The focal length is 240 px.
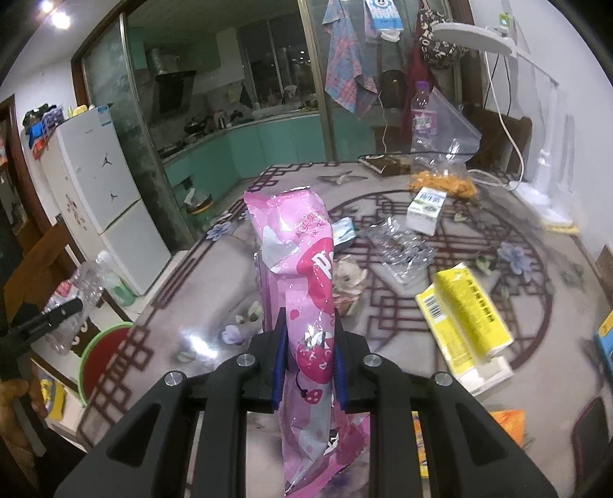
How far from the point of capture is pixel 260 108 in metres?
2.67

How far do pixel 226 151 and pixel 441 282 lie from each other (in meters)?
2.87

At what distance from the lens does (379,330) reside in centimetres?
24.8

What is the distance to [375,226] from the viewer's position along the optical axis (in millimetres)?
379

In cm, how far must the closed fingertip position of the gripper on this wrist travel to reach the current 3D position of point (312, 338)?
4.0

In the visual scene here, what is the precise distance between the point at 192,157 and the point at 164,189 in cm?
62.0

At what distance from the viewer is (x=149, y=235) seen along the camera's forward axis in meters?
1.57

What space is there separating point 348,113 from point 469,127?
72.1 cm

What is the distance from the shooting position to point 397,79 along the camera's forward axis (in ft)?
2.46

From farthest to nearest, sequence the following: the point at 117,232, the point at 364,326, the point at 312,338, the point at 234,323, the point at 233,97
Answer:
the point at 233,97 > the point at 117,232 > the point at 234,323 > the point at 364,326 > the point at 312,338

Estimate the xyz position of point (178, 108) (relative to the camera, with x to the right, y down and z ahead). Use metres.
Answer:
(-1.517, -1.776, 2.058)

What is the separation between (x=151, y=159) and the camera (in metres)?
1.35

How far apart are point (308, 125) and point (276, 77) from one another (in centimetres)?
101.7

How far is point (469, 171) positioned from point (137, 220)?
1.99 meters

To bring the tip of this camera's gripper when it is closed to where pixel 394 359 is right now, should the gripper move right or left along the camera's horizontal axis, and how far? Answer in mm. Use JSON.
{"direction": "right", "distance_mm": 89}

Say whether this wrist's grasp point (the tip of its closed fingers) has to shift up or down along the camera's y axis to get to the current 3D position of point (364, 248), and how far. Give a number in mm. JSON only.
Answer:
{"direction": "up", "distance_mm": 52}

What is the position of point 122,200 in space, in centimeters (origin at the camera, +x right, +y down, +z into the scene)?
(-133.2, -41.9, 128.0)

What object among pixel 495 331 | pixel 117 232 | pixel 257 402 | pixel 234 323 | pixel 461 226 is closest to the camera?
pixel 257 402

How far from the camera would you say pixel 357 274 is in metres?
0.26

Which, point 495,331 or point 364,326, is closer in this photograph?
point 495,331

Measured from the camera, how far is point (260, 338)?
0.09 metres

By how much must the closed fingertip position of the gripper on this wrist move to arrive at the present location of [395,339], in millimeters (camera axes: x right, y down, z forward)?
(95, 52, 105)

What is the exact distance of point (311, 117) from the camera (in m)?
2.22

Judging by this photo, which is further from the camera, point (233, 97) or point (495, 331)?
point (233, 97)

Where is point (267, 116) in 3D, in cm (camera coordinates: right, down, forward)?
(-49.2, -176.5, 252.5)

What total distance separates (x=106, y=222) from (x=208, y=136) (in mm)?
1543

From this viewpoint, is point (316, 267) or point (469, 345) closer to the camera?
point (316, 267)
